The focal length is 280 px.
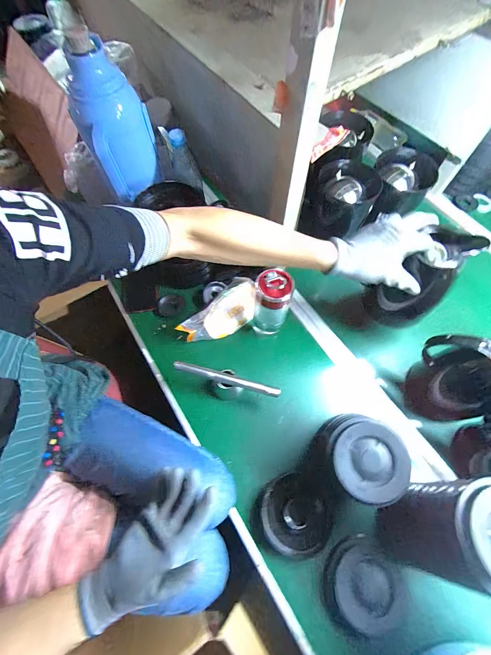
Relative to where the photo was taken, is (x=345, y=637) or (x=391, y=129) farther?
(x=391, y=129)

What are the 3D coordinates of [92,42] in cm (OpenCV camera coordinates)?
(-22.6, -42.1, 41.8)

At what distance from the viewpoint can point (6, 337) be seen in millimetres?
218

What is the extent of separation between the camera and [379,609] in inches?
16.64

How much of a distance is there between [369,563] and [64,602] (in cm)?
43.1

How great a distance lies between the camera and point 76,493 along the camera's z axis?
1.542 ft

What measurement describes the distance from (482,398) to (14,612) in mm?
700

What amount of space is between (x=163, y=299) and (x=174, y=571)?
464 mm

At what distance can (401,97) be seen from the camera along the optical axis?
816mm

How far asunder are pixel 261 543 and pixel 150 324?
467 millimetres

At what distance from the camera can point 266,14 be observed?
1.776 ft

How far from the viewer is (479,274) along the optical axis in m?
0.586

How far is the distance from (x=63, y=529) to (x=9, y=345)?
34.1 cm

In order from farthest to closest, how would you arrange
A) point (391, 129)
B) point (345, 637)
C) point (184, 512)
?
point (391, 129) > point (345, 637) > point (184, 512)

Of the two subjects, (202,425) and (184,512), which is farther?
(202,425)

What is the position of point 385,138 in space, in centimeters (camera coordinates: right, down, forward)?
(43.0, -58.2, 86.9)

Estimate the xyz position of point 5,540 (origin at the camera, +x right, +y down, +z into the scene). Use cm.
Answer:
(-32.7, 29.0, 38.5)

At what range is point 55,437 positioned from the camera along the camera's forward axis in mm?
444

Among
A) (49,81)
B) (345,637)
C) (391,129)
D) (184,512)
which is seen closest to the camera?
(184,512)

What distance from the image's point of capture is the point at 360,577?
1.443 ft

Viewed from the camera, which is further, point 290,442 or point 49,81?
point 49,81

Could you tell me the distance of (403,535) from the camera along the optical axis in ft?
1.482

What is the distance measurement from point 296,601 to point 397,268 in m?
0.526
